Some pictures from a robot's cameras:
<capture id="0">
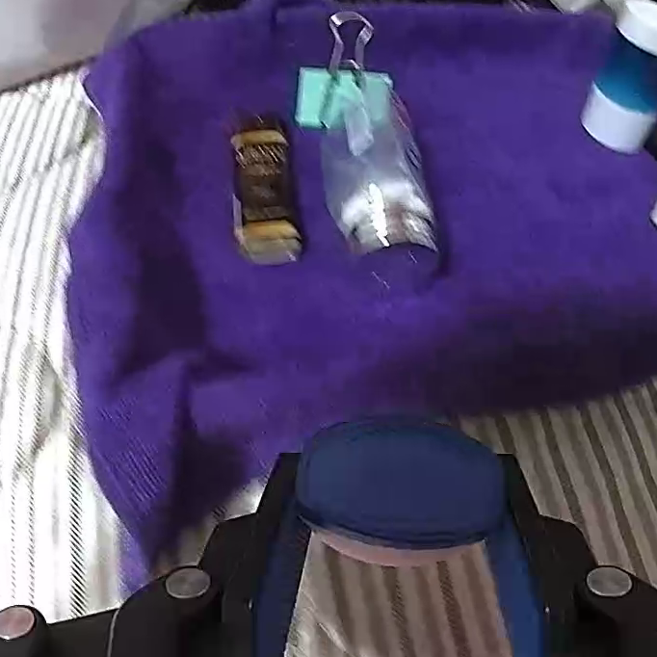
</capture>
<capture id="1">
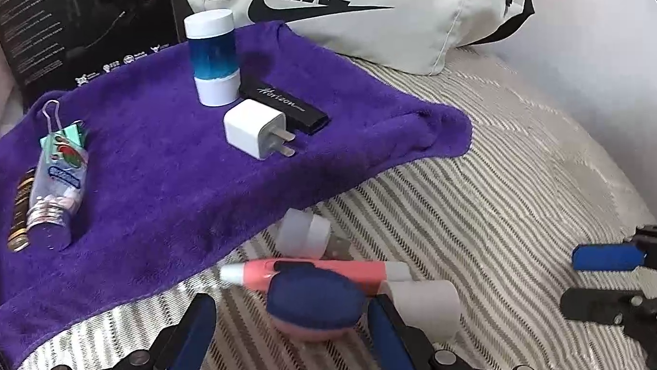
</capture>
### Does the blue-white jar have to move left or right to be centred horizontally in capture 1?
Right.

